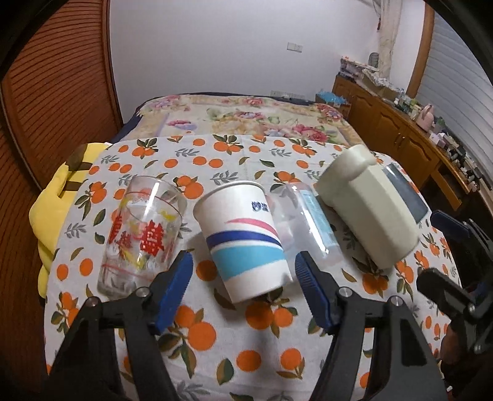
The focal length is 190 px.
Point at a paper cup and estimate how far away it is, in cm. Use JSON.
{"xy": [233, 216], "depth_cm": 13.8}
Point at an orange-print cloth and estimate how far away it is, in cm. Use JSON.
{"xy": [264, 347], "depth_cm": 12.8}
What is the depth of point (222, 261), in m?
0.133
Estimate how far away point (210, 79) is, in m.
1.606
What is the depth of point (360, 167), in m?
0.171
